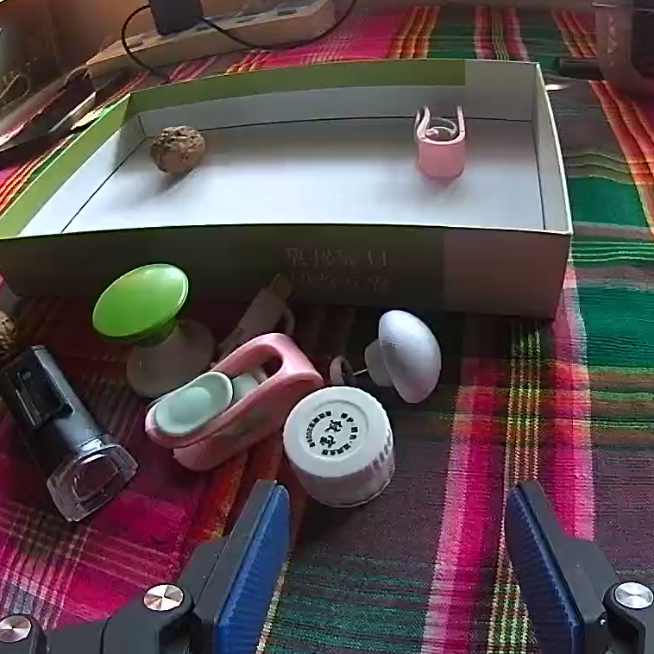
### To get the walnut sharp after focusing on the white cap at pixel (338, 443), would the focus have to move farther out?
Options: no | yes
yes

### If this photo were flipped vertically, which side of the walnut would the white cap at pixel (338, 443) appear on, right or left?
Options: left | right
right

### If the camera may only move in a straight line, which of the walnut or the white cap at pixel (338, 443) is the shorter trip to bump?
Options: the white cap | the walnut
the white cap

### If the pink clip were moved slightly leftward in the frame, would it get farther from the white cap at pixel (338, 443) in the image?
Options: no | yes
no

